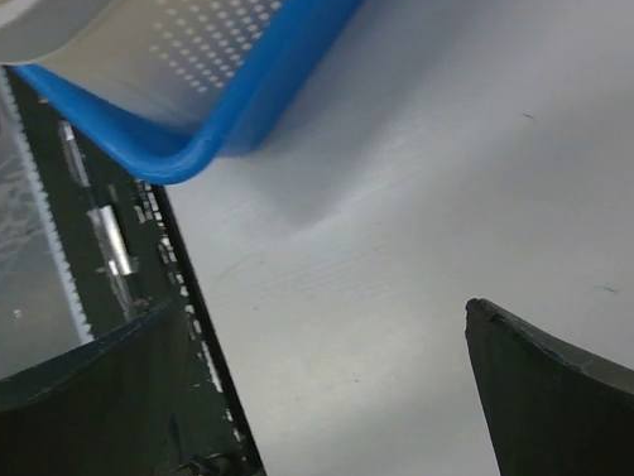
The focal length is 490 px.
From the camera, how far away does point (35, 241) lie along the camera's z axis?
1.642ft

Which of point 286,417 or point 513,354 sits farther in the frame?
point 286,417

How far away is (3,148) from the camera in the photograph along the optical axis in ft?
1.697

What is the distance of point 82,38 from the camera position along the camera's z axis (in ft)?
0.807

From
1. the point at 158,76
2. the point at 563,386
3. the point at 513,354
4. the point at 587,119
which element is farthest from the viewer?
the point at 587,119

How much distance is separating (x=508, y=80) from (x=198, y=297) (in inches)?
12.51

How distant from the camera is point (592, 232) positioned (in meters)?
0.347

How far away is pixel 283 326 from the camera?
418 mm

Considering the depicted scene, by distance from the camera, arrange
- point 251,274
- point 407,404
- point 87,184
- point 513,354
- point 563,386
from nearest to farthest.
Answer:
point 563,386 → point 513,354 → point 407,404 → point 251,274 → point 87,184

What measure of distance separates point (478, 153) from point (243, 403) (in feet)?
0.936

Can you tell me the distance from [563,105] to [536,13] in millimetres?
73

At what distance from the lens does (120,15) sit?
0.249 metres

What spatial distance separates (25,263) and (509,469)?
20.41 inches

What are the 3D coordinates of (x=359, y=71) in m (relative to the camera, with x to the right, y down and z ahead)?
(0.035, -0.135, 0.404)

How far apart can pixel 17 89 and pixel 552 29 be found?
1.651 feet

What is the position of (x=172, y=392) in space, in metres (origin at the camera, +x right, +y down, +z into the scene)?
(-0.040, 0.043, 0.137)

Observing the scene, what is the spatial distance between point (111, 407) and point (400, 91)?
348mm

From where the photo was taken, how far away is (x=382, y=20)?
15.71 inches

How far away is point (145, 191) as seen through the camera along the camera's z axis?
0.463m

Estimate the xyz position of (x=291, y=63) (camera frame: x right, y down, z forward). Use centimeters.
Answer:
(-1.8, -12.6, 36.1)

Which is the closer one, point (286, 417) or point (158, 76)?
point (158, 76)

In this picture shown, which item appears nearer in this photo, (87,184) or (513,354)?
(513,354)

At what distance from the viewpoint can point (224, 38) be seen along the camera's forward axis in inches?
11.98
